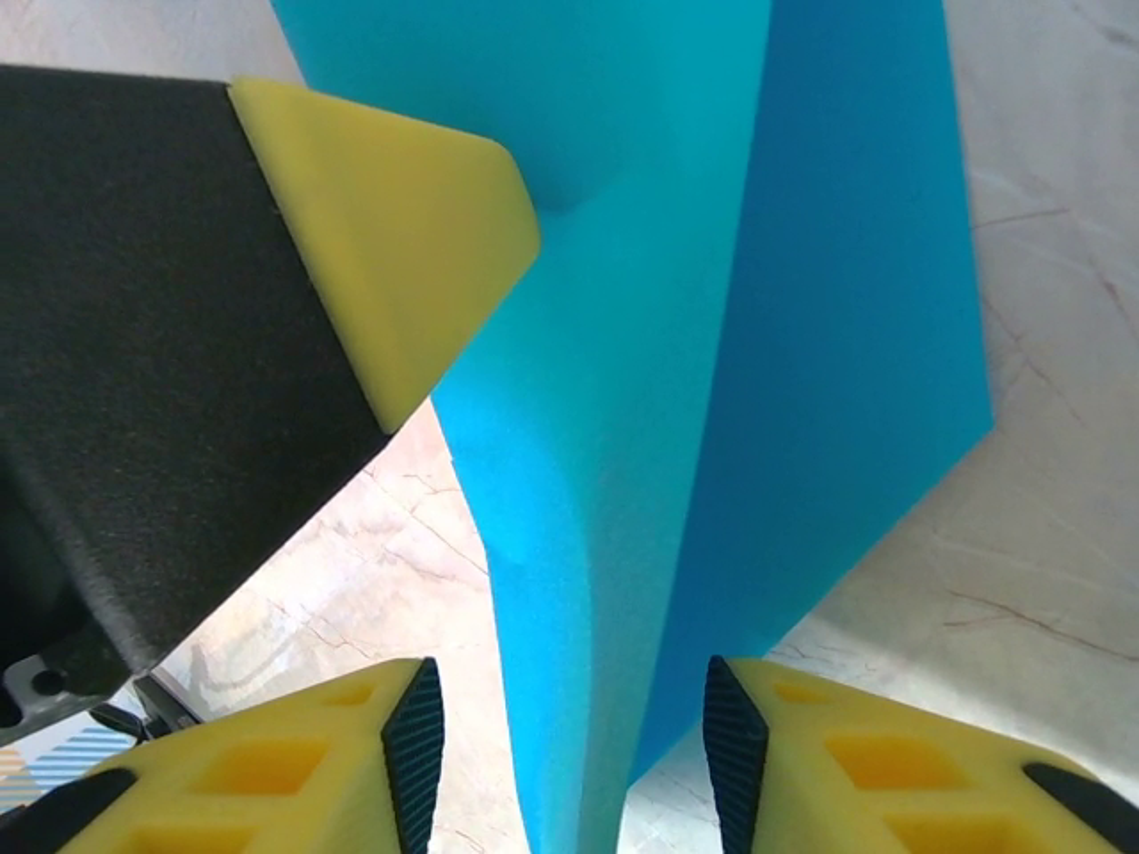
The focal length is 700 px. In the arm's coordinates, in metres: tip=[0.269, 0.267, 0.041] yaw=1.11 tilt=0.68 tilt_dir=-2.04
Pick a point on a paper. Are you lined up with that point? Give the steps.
Paper: at (712, 356)
Spot straight below the gripper: (674, 593)
Gap right in the picture ≈ 0.003 m
Gap up in the picture ≈ 0.041 m
Picture right, in the arm's axes = (cos(yaw), sin(yaw)) = (cos(1.11), sin(1.11)) = (0.445, 0.896)
Picture up, in the arm's axes = (-sin(yaw), cos(yaw)) = (-0.896, 0.445)
Move = gap right × picture right + gap up × picture up = 0.003 × (0.445, 0.896) + 0.041 × (-0.896, 0.445) = (-0.035, 0.021) m
Target = tip + move = (0.269, 0.267) + (-0.035, 0.021) = (0.234, 0.288) m
Length of the move = √((-0.035)² + 0.021²) = 0.041 m
Lined up (within 0.02 m)? 0.041 ≥ 0.02, so no
